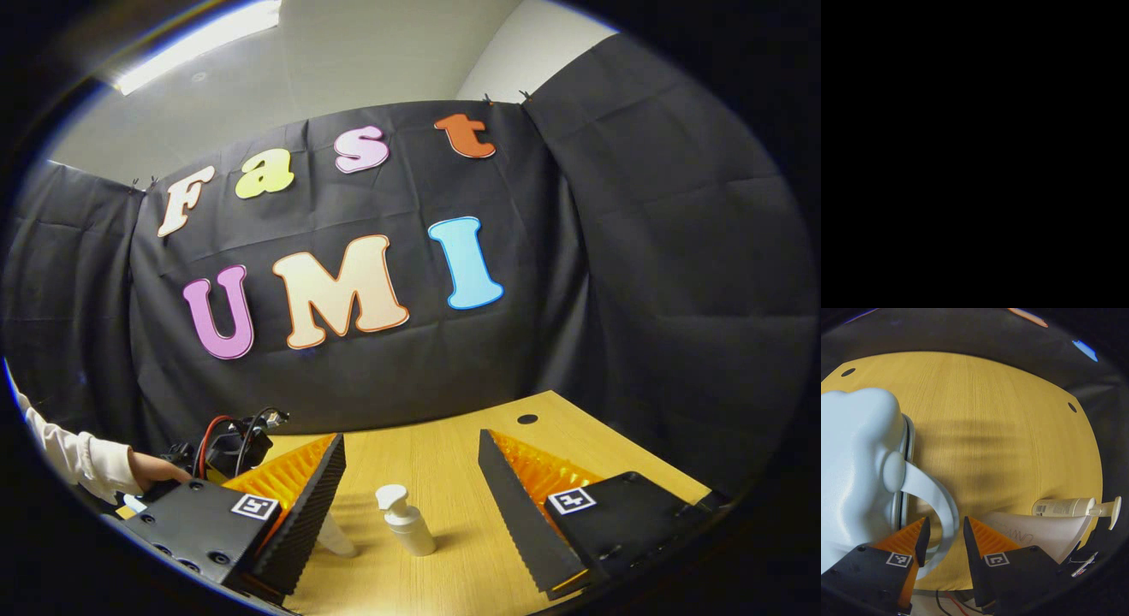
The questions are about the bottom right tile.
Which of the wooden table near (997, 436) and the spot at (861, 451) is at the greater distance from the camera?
the wooden table near (997, 436)
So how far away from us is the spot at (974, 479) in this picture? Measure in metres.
approx. 0.242 metres
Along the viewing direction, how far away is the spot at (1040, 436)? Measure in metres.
approx. 0.322 metres
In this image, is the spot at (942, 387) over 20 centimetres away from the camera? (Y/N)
Y
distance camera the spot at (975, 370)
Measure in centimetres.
approx. 31.9 centimetres
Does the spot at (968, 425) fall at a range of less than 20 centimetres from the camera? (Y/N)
N
